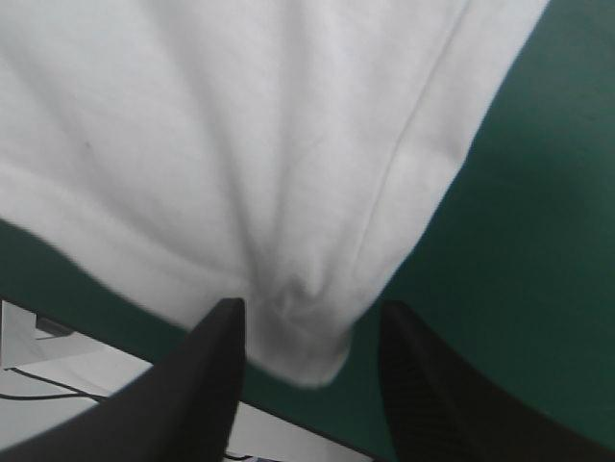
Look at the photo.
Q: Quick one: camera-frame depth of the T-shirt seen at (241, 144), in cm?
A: around 11.7 centimeters
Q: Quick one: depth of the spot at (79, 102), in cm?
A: around 12.2 centimeters
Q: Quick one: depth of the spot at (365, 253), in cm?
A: around 12.3 centimeters
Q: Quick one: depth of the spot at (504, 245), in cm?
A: around 11.5 centimeters
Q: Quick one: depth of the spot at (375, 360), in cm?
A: around 14.3 centimeters
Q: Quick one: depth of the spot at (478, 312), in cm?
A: around 12.5 centimeters
